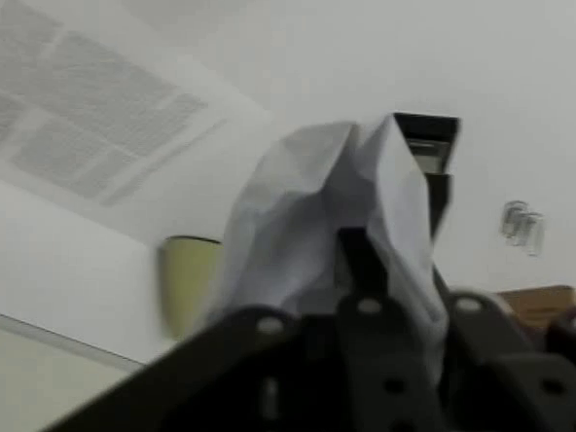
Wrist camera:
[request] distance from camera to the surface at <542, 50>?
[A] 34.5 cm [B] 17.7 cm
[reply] [A] 34.5 cm
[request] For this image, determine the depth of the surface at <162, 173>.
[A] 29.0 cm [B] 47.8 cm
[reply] [B] 47.8 cm
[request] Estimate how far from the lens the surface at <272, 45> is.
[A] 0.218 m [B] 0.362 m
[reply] [B] 0.362 m
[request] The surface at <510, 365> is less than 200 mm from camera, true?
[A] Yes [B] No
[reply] [A] Yes
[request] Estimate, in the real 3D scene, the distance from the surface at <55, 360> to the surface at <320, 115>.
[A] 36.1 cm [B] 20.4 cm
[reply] [A] 36.1 cm
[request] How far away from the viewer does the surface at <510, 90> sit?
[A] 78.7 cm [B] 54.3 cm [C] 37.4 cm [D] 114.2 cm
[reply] [C] 37.4 cm
